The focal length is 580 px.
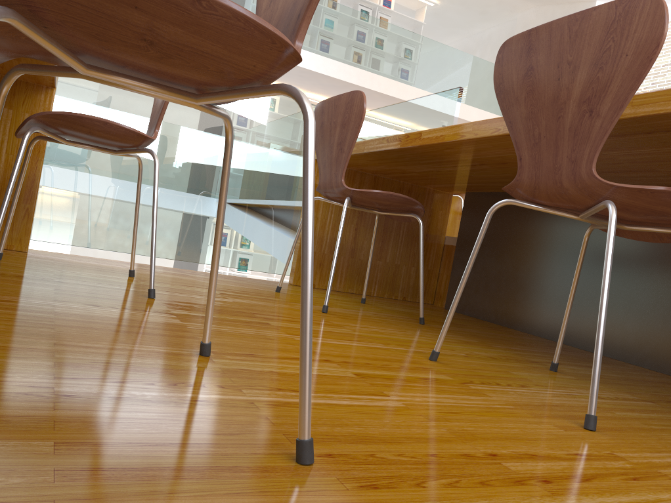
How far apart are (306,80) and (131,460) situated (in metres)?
7.88

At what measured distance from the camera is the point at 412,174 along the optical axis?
2465 millimetres

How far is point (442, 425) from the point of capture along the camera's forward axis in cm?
77

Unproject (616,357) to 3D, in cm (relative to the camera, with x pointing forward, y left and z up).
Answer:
(190, -92, -35)

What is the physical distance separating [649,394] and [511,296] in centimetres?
105

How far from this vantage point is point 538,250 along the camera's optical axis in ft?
7.46

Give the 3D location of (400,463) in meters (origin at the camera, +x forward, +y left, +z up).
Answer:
(0.60, -0.07, -0.22)

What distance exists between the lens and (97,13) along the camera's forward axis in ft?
1.65

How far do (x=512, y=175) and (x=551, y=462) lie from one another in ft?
4.89

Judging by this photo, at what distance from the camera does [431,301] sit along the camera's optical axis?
287cm

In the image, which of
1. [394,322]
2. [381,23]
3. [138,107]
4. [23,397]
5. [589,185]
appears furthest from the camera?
[381,23]

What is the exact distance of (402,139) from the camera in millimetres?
1905

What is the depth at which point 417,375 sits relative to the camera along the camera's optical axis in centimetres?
107

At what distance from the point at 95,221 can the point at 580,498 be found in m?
1.98

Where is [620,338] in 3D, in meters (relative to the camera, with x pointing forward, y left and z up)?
(1.90, -0.93, -0.28)

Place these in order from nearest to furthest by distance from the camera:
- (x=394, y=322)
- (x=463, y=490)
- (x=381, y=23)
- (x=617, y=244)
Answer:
1. (x=463, y=490)
2. (x=394, y=322)
3. (x=617, y=244)
4. (x=381, y=23)

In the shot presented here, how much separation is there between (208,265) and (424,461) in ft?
26.9

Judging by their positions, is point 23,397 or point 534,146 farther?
point 534,146

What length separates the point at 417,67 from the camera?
822cm

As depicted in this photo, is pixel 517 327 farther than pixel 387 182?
No

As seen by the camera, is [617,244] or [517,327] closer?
[617,244]

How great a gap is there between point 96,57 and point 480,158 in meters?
1.42

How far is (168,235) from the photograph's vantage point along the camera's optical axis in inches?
90.6
